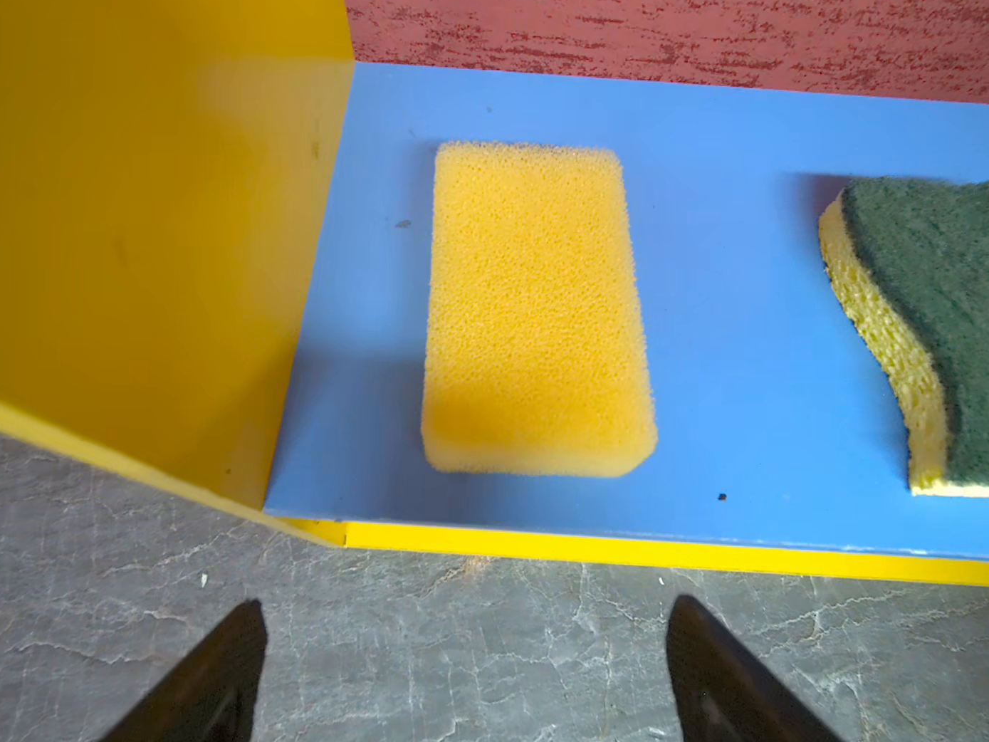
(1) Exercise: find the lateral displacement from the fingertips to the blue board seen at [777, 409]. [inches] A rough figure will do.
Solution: right by 4 inches
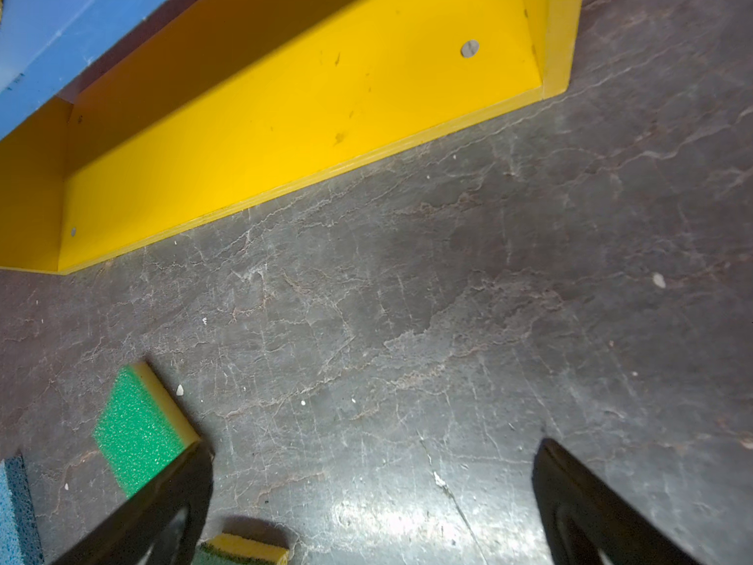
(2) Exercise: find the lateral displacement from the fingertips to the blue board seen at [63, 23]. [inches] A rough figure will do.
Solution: left by 4 inches
